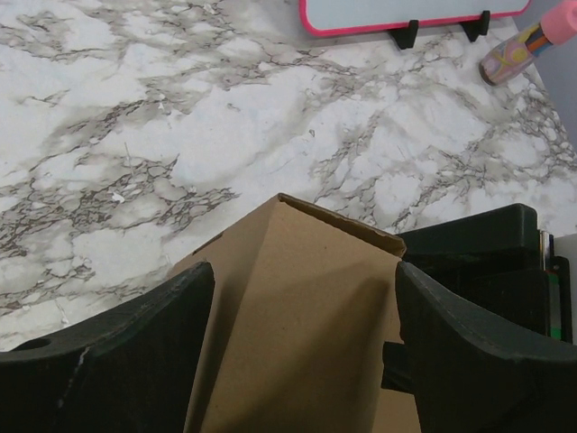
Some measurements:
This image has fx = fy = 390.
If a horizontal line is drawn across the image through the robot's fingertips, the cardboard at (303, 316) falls below it.
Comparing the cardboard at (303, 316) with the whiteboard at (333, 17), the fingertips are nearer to the cardboard.
